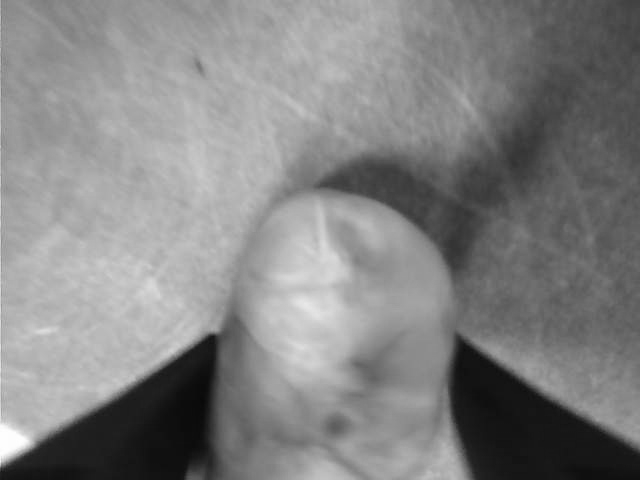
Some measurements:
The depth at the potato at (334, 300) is 8.3 cm.
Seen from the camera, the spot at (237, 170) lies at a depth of 12.9 cm.
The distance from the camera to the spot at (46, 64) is 13.1 cm.
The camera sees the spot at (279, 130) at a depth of 12.6 cm.
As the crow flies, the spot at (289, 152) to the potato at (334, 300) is 5.8 cm.
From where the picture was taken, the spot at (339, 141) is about 12.4 cm away.
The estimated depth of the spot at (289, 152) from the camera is 12.6 cm.
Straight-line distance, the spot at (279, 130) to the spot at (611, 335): 10.9 cm.
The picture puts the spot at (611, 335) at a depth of 12.6 cm.
